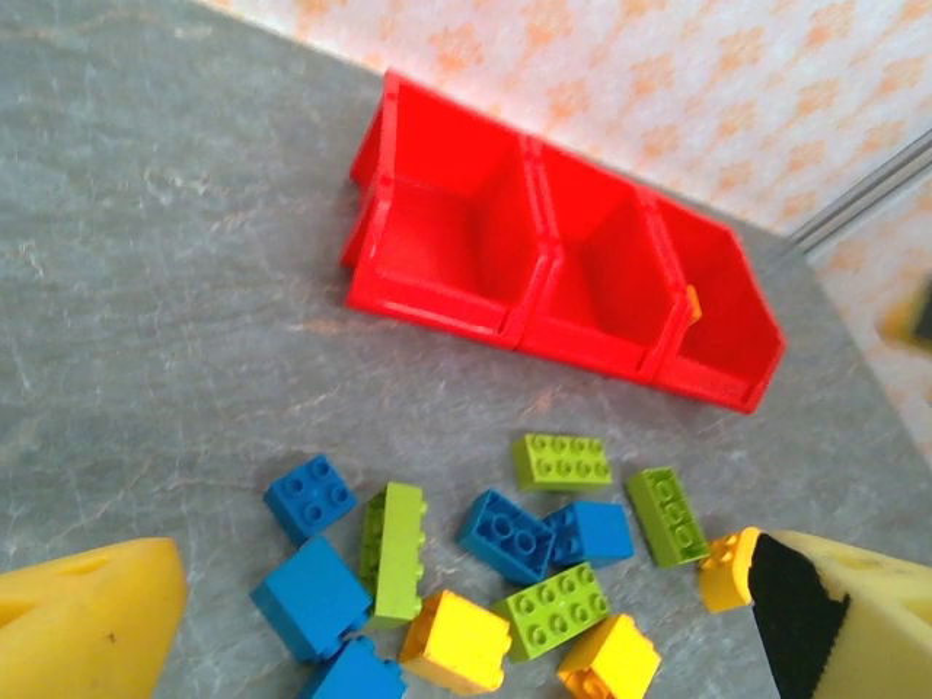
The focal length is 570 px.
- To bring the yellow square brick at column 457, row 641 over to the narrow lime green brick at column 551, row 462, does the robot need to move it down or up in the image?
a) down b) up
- b
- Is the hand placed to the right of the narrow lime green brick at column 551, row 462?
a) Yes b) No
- b
